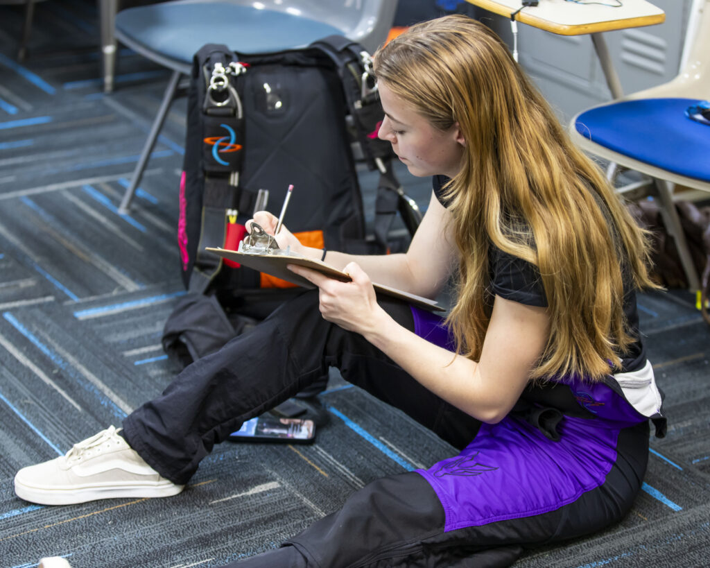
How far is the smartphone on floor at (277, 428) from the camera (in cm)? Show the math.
Opposite edges: (231, 433), (315, 436)
Actual size ≈ 14.7 cm
Size in the image = sqrt((315 - 231)^2 + (436 - 433)^2) = 84 px
Focal length ≈ 1740 px
Distance = focal length * actual size / size in the image = 1740 * 14.7 / 84 = 304.5 cm
